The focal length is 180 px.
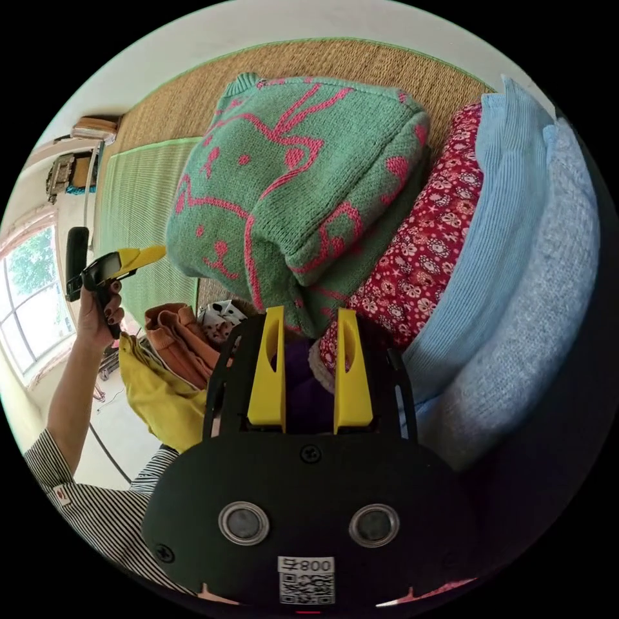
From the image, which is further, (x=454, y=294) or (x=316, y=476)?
(x=454, y=294)

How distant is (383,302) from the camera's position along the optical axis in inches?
7.07

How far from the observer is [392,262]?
16.7 centimetres

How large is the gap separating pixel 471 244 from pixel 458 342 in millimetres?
73

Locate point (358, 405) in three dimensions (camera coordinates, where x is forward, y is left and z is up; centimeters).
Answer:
(6.5, -1.8, -3.4)

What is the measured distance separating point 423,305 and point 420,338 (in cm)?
3.0

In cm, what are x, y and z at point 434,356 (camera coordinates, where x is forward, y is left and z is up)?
(12.9, -9.9, -3.2)

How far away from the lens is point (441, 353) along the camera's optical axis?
0.406ft

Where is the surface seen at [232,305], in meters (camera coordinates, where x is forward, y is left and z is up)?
(0.313, 0.147, 0.020)

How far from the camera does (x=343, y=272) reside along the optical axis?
20.1 cm

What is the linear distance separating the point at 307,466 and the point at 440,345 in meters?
0.132

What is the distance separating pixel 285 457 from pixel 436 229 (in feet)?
0.599

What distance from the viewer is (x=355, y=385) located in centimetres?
7.2

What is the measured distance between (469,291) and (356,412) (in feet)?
0.371

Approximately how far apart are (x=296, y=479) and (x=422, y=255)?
173 millimetres

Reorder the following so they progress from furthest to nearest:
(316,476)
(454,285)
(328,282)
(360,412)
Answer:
(328,282), (454,285), (360,412), (316,476)

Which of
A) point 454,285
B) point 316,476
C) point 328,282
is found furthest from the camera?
point 328,282

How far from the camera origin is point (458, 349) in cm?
11.4

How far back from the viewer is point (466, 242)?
9.8 cm

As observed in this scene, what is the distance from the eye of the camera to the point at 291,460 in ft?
0.142

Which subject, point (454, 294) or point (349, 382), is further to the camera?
point (454, 294)

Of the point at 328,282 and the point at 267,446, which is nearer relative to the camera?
the point at 267,446

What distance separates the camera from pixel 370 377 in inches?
2.98
